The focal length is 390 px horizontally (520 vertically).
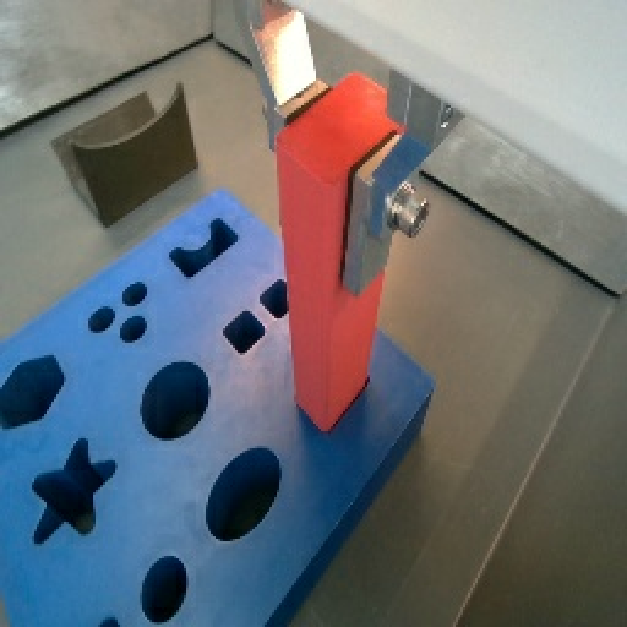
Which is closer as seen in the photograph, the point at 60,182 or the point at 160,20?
the point at 60,182

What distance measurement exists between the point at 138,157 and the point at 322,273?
335mm

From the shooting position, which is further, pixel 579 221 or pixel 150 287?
pixel 579 221

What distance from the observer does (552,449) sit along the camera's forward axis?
0.260 meters

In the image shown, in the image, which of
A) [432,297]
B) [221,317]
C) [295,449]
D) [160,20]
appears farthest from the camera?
[160,20]

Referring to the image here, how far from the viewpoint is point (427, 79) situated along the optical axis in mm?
74

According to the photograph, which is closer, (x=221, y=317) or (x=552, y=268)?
(x=221, y=317)

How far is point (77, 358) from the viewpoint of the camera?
0.257 metres

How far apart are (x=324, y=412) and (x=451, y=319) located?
17.3 cm

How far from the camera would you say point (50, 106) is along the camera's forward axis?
529 millimetres

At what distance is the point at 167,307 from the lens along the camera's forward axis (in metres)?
0.278

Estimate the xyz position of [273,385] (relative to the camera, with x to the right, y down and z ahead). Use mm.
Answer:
(-21, 33, 243)

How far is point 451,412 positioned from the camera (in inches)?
11.24

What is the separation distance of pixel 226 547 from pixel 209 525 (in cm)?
1.6

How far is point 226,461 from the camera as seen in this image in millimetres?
219

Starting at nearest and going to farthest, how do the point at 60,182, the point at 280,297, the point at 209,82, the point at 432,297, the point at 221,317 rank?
the point at 221,317 → the point at 280,297 → the point at 432,297 → the point at 60,182 → the point at 209,82

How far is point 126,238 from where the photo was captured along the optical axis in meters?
0.395

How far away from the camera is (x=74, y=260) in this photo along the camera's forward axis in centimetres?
38.1

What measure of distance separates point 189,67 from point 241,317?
448 mm

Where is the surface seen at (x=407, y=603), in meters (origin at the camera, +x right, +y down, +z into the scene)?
(0.060, 0.128, 0.225)

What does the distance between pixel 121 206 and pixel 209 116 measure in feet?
0.554

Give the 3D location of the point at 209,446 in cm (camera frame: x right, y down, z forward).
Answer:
(-5.6, 5.7, 22.3)

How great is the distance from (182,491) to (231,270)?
13.0 cm
